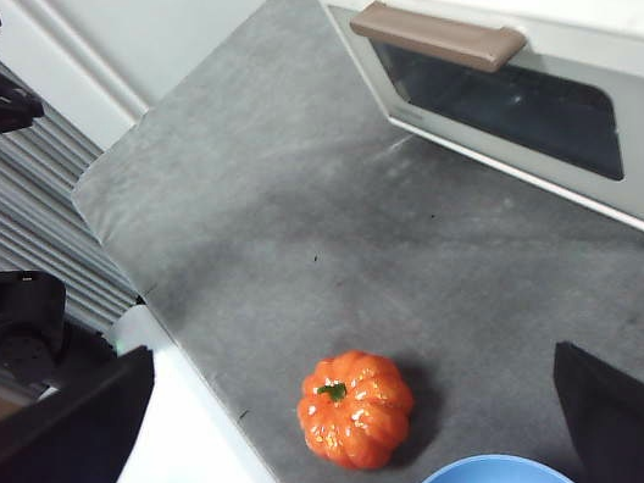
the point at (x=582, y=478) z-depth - 34.0 centimetres
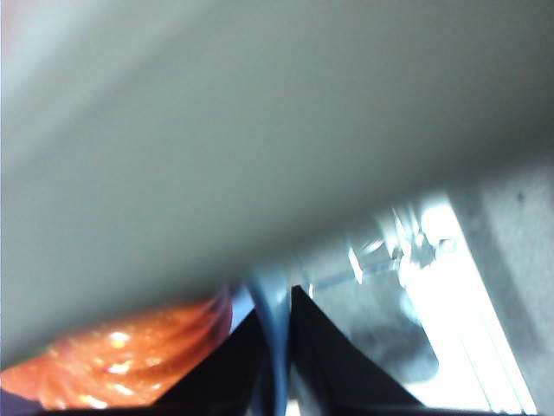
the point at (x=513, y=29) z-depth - 17.7 centimetres
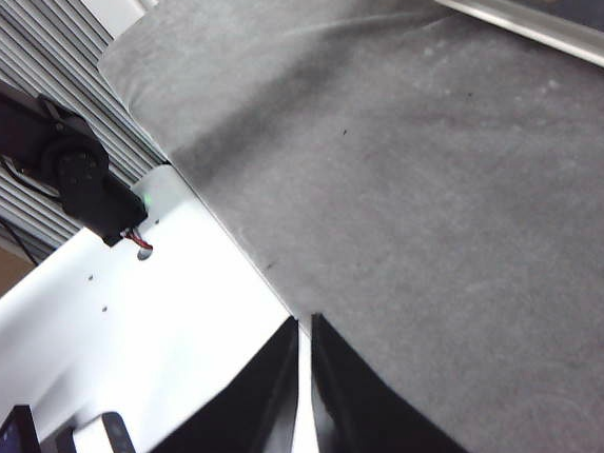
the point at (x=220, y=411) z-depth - 7.8 centimetres
